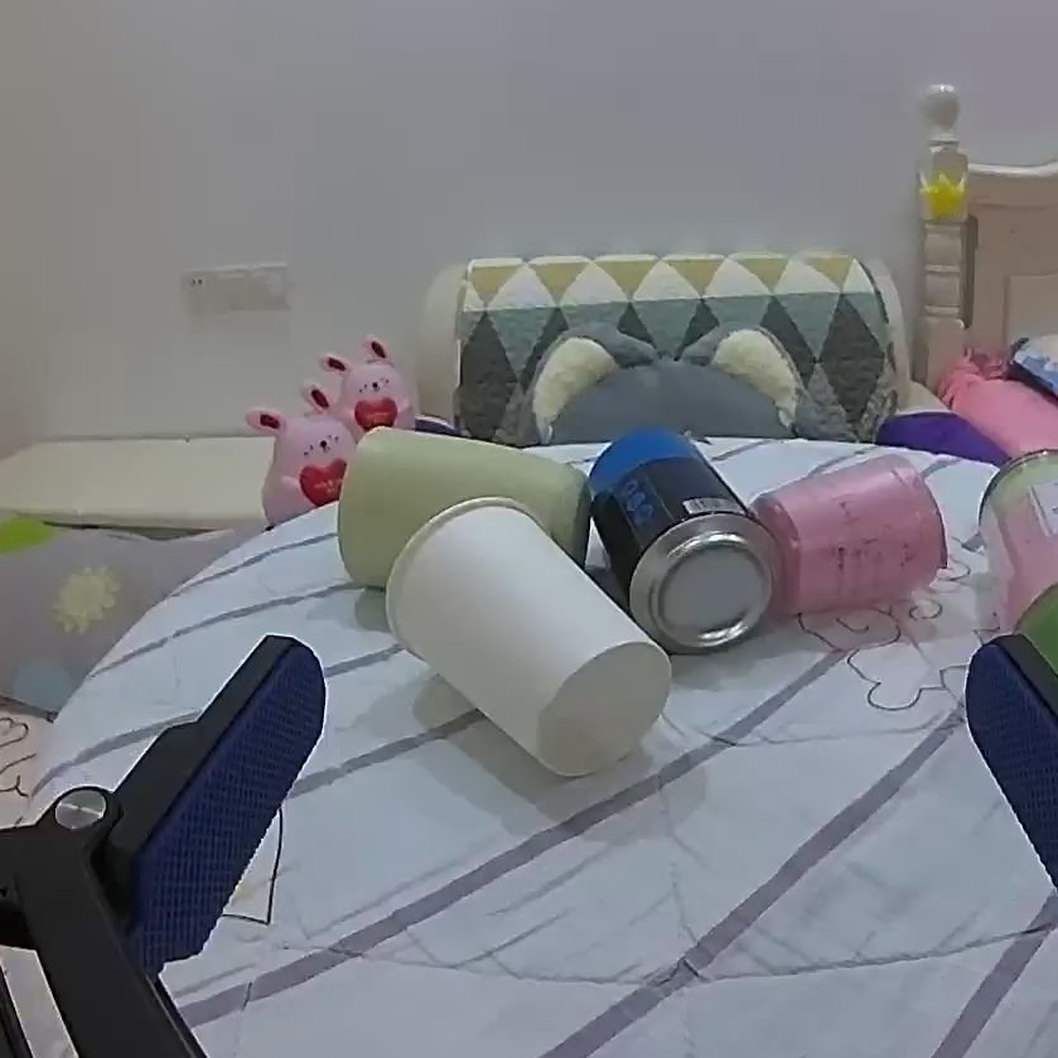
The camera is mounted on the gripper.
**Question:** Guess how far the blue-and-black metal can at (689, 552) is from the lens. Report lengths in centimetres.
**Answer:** Approximately 28.9cm

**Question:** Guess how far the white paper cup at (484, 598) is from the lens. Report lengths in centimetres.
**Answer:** Approximately 24.1cm

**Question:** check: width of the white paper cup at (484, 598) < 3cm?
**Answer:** No

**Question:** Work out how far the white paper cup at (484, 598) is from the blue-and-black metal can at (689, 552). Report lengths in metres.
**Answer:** Approximately 0.084m

